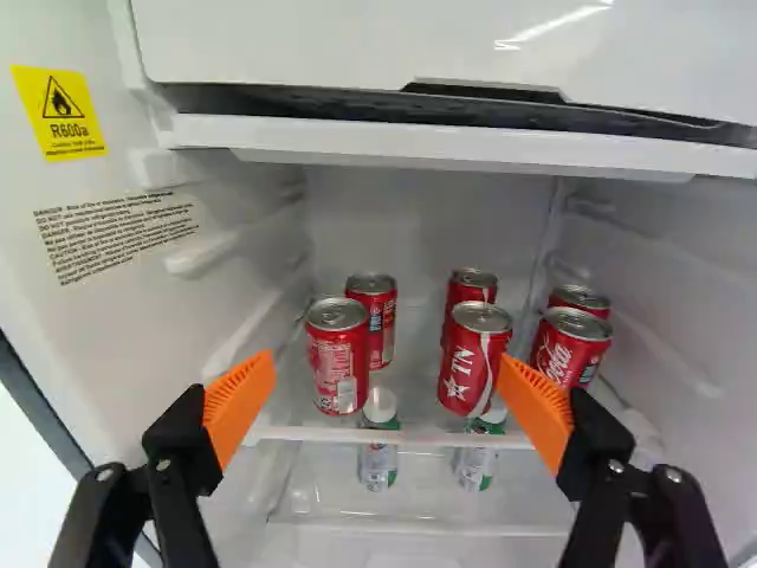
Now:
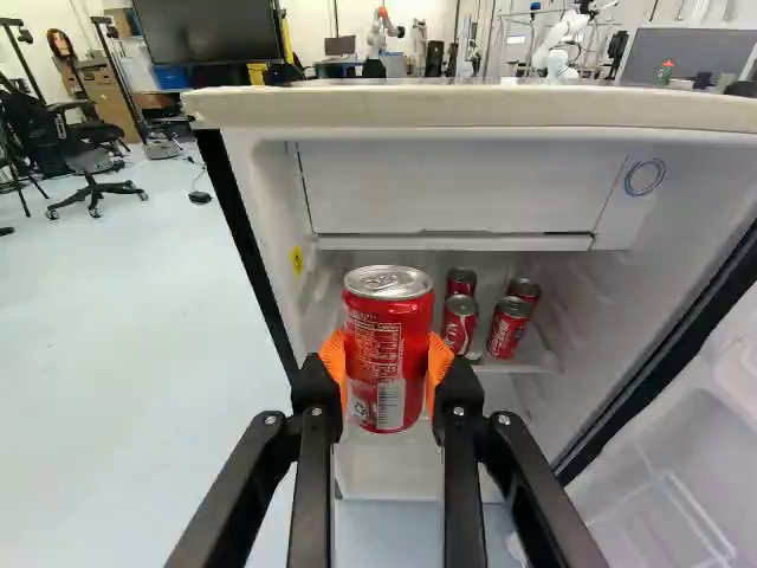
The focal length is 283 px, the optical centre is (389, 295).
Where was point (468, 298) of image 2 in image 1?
[491, 307]
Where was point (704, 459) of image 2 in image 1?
out of view
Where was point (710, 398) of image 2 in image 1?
out of view
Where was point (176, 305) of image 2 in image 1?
hidden
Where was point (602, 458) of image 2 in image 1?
out of view
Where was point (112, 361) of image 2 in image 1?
out of view
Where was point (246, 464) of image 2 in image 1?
on the gripper
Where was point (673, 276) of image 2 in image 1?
out of view
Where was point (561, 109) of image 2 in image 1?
out of view
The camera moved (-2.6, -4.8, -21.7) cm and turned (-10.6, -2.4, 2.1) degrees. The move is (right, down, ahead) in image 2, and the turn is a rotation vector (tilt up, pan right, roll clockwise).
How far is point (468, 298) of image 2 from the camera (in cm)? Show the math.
Same point in image 1: (491, 307)
Lens distortion: small
Corrected for the turn = (491, 307) rotated by (10.6, 2.4, -2.1) degrees = (505, 250)
Parallax in y = 250 - 298 = -48 px
Pixels from centre = 250 - 295 = -45 px
Depth = (focal length * move down - pixels from centre * move ahead) / parallax = (283 * (-4.8) - (-45) * (-21.7)) / (-48) = (-1358.4 - 976.5) / (-48) = -2334.9 / (-48) = 48.6 cm
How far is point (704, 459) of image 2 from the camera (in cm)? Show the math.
Same point in image 1: out of view, so can't triangulate
Depth by eye: about 22.8 cm
